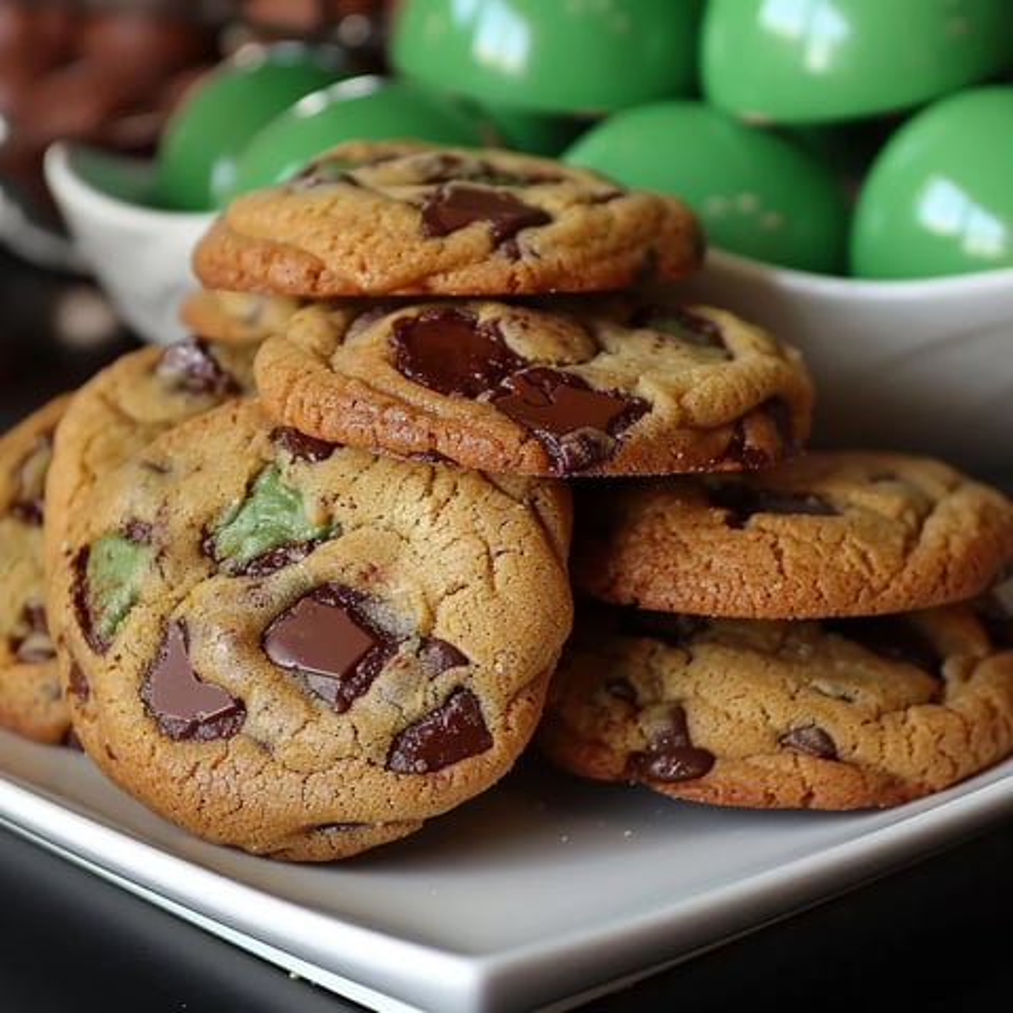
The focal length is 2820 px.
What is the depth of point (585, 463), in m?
0.41
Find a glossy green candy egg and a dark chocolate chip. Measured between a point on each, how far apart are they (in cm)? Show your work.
Glossy green candy egg: pixel (727, 180), depth ~ 54.5 cm
Dark chocolate chip: pixel (566, 414), depth ~ 41.4 cm
Difference across the image ~ 6.0 cm
Depth difference = 54.5 - 41.4 = 13.1 cm
Straight-line distance = sqrt(difference across the image**2 + depth difference**2) = sqrt(6.0**2 + 13.1**2) = 14.4 cm
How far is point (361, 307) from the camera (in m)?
0.45
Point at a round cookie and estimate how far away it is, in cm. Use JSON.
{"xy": [541, 383], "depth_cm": 42.0}
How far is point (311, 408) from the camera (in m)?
0.41
